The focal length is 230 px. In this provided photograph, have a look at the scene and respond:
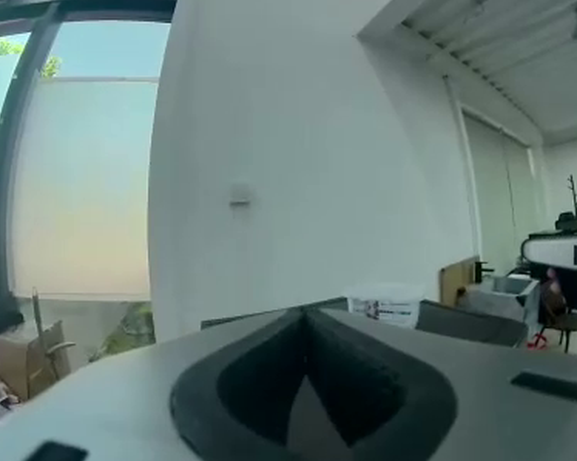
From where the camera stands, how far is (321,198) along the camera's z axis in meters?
1.12

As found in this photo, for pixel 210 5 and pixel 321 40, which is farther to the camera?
pixel 321 40

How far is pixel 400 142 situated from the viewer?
4.430 ft

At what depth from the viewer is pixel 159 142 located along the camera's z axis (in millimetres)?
836

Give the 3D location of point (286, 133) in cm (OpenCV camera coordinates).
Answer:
(-1.4, -46.5, 104.6)

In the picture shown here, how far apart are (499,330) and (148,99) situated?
1.73m

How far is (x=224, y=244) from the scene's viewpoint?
3.113 feet

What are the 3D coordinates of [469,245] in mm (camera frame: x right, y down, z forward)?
(1527, 176, 1670)

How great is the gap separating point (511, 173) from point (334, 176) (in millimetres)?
3306

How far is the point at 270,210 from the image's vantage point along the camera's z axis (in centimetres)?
102.2

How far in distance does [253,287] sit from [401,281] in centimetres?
90.4

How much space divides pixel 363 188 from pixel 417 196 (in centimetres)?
47.8

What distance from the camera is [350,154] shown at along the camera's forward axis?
3.906 ft

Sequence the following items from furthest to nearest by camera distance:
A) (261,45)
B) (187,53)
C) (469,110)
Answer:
(469,110) → (261,45) → (187,53)

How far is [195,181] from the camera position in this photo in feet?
2.95

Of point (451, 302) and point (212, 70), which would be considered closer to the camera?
point (212, 70)

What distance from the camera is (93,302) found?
1.01 metres

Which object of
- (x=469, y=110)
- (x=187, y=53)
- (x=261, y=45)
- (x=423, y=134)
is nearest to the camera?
(x=187, y=53)

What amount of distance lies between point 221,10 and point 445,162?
187.8cm

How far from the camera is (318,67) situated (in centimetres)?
111.6

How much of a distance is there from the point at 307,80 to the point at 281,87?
173mm

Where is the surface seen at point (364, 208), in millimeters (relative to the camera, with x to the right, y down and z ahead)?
(417, -112, 1224)
